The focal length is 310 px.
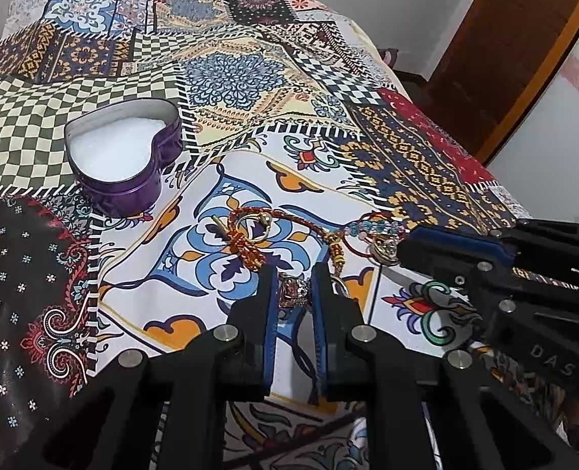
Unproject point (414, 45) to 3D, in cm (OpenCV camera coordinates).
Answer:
(84.5, -125.1, 169.0)

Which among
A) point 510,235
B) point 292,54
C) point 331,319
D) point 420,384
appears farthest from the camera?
point 292,54

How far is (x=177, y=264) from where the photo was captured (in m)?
0.154

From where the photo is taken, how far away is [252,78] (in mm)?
313

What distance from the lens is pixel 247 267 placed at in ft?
0.526

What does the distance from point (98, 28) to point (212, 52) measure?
0.215 meters

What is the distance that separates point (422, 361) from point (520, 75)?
6.118 ft

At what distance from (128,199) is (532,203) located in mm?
1277

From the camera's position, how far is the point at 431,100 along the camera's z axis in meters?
1.862

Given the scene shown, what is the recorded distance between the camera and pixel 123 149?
203mm

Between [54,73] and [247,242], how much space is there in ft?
1.194

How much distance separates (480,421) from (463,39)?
221.3 cm

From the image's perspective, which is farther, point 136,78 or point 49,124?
point 136,78

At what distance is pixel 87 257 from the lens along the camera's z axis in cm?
17.4

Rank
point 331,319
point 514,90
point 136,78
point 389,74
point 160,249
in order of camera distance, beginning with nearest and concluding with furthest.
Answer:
point 331,319, point 160,249, point 136,78, point 389,74, point 514,90

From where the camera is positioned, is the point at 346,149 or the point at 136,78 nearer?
the point at 346,149

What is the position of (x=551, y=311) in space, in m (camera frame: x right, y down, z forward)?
(0.098, 0.033, 0.085)

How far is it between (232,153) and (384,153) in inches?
6.00

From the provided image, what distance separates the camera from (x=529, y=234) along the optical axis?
132mm

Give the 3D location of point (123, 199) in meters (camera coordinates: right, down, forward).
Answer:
(-0.111, -0.021, 0.186)

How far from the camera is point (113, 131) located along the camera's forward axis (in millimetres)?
213

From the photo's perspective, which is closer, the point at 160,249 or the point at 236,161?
the point at 160,249

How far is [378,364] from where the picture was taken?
71mm
